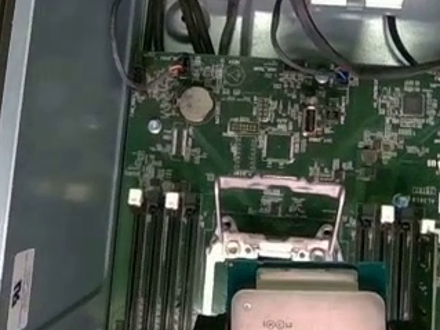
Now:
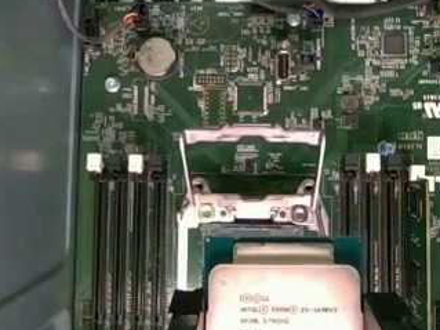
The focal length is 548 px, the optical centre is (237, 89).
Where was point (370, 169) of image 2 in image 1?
[384, 219]
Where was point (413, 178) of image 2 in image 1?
[423, 231]
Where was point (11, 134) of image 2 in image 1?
[70, 173]
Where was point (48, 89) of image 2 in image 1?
[97, 126]
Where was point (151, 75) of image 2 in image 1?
[190, 120]
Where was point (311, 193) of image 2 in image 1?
[329, 238]
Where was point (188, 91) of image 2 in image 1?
[222, 137]
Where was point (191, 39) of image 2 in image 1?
[227, 89]
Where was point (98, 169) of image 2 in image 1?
[138, 203]
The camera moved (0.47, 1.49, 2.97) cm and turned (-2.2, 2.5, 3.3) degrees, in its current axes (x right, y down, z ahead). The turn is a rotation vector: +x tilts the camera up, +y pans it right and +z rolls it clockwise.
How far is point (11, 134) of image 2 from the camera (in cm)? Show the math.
Same point in image 1: (70, 173)
Lens distortion: small
Without the rotation = (70, 173) rotated by (2.2, -2.5, -3.3) degrees = (49, 163)
Parallax in x = 49 - 11 = 38 px
Pixels from centre = 49 - 237 = -188 px
Depth = (focal length * move right - pixels from centre * move ahead) / parallax = (548 * 0.47 - (-188) * 2.97) / 38 = (257.56 - (-558.36)) / 38 = 815.92 / 38 = 21.5 cm
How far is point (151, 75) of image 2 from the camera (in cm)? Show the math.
Same point in image 1: (190, 120)
Lens distortion: small
Without the rotation = (190, 120) rotated by (2.2, -2.5, -3.3) degrees = (167, 102)
Parallax in y = 102 - 75 = 27 px
Pixels from centre = 102 - 89 = 13 px
Depth = (focal length * move down - pixels from centre * move ahead) / parallax = (548 * 1.49 - 13 * 2.97) / 27 = (816.52 - 38.61) / 27 = 777.91 / 27 = 28.8 cm
